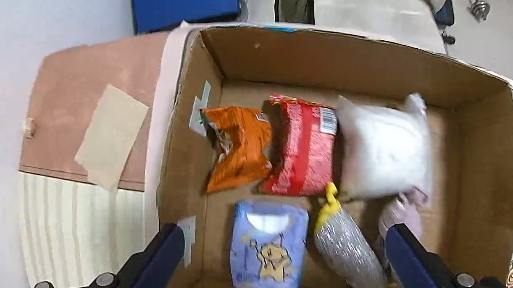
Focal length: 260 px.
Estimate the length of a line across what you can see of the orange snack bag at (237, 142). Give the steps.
True size ≈ 7.9 cm
Edges: (235, 106), (240, 186)
Apparent size = sqrt((240 - 235)^2 + (186 - 106)^2) = 80 px
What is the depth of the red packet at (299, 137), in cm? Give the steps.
True size ≈ 10.2 cm
Edges: (295, 196), (303, 99)
Apparent size = sqrt((303 - 295)^2 + (196 - 99)^2) = 97 px
Depth = focal length * true size / apparent size = 260 * 10.2 / 97 = 27.3 cm
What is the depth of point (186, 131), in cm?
21.5
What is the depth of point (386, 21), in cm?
65.7
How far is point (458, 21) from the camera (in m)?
1.125
